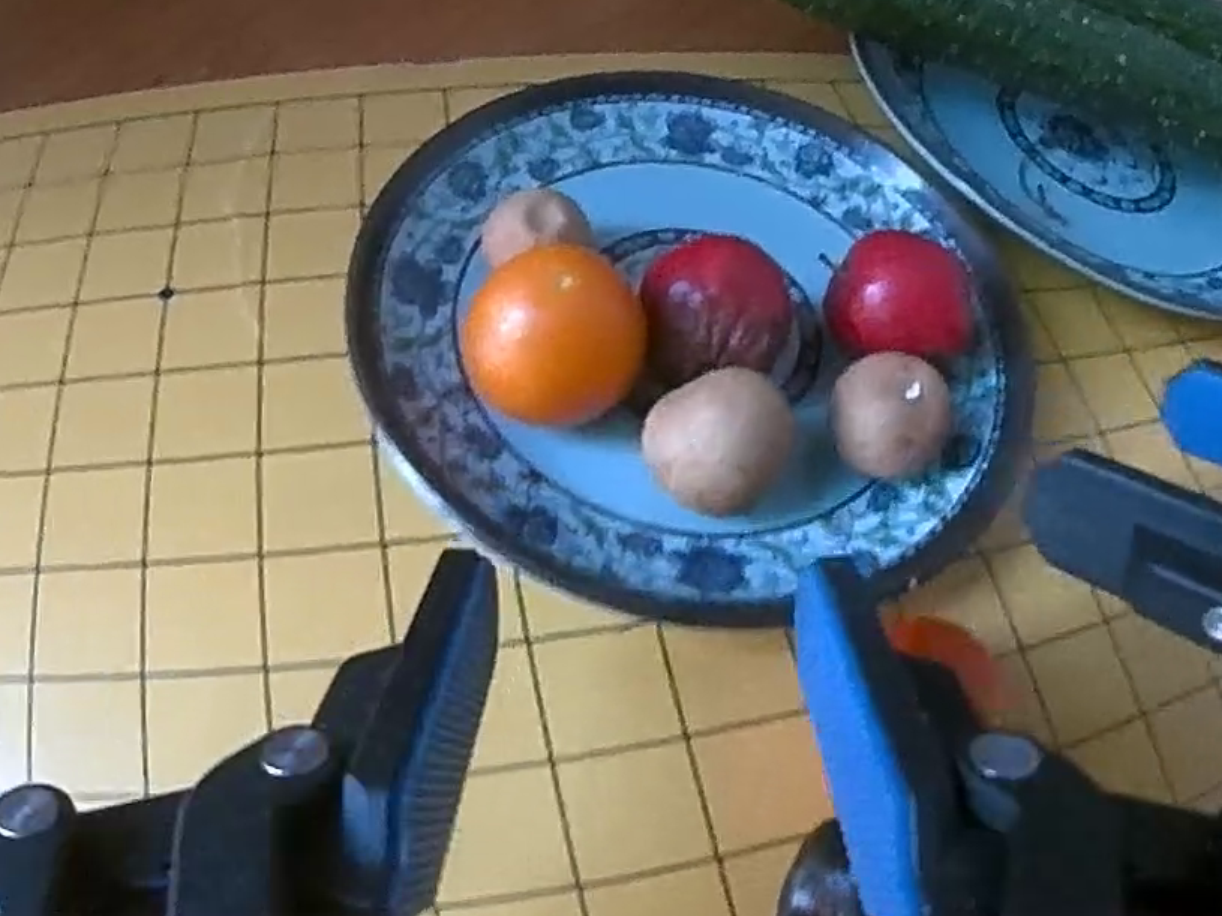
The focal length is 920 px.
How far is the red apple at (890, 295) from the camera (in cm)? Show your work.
Real size ≈ 3.1 cm
Endpoints: (827, 291), (977, 301)
Size in pixels = √((977 - 827)² + (301 - 291)²) = 150 px
Depth = focal length · real size / size in pixels = 920 · 3.1 / 150 = 19.0 cm
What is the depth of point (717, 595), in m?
0.15
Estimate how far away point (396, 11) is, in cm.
27.1
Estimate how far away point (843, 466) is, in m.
0.18
